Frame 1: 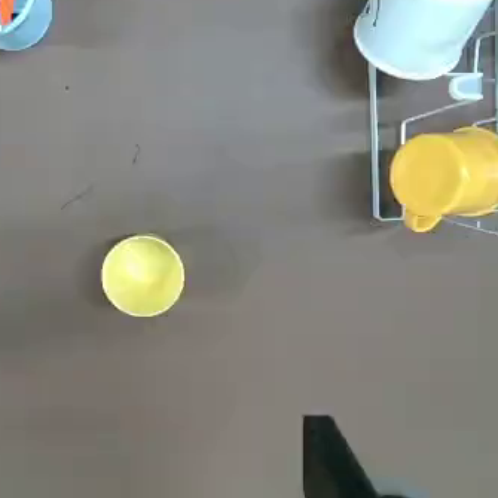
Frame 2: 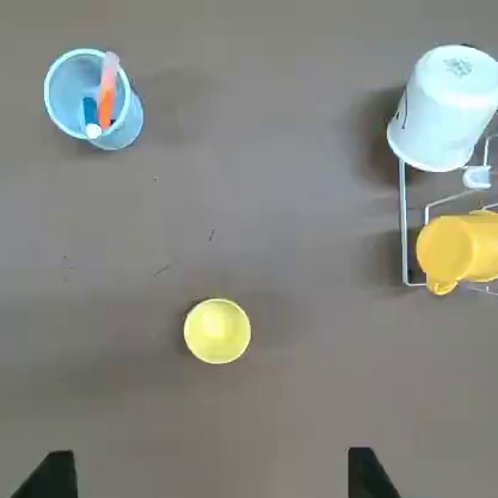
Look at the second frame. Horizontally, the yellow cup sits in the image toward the right.
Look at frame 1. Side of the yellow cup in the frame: left.
